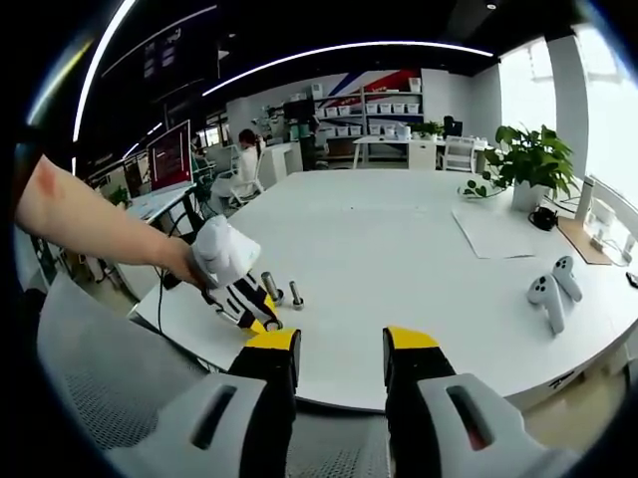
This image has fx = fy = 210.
Looking at this photo, what's the depth of the table at pixel column 399, row 249 in centimetres? Spell it out. Forty-eight centimetres.
Need to know if the spot at column 502, row 325 is further from the camera than the spot at column 418, row 124. No.
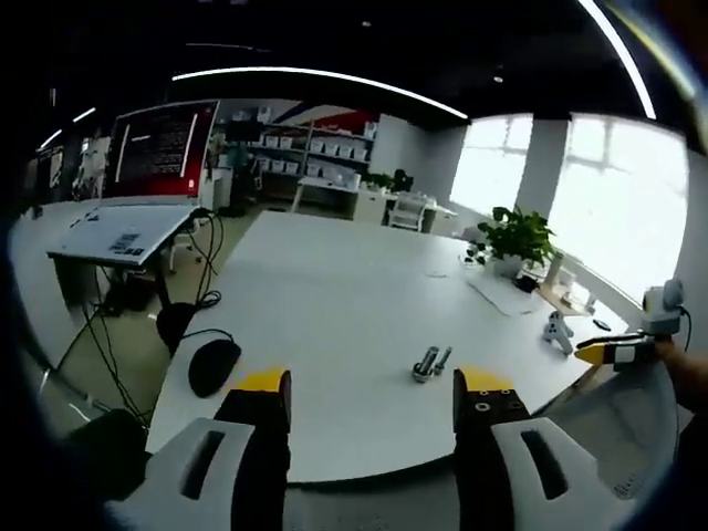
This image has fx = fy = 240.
Looking at this photo, what's the depth of the spot at column 340, row 287 in centimetres? Spell it out. Sixty-one centimetres.
Need to know if the spot at column 413, row 340 is further from the camera than the spot at column 426, row 178. No.
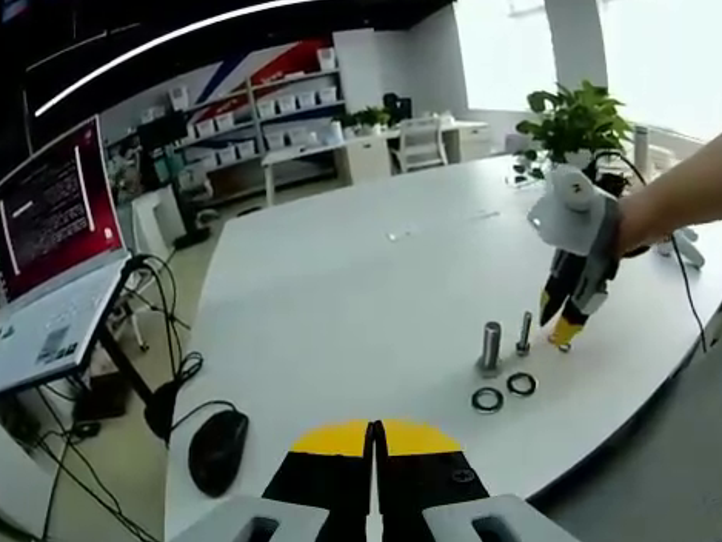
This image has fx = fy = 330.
Looking at this photo, what's the depth of the spot at column 328, row 297 in centimetres? Spell it out. Fifty-seven centimetres.
Need to know if the stud at pixel column 490, row 347 is further from the camera than the spot at column 364, row 148. No.
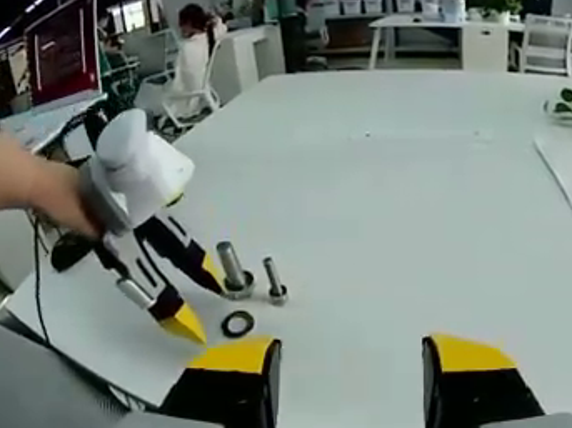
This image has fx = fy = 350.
Looking at this photo, what's the depth of the thick stud at pixel column 230, row 268 in centimetres? Spell it out. Thirty-seven centimetres.
Need to know if the loose washer at pixel column 235, row 323 is further from the camera than the spot at column 469, row 62. No.
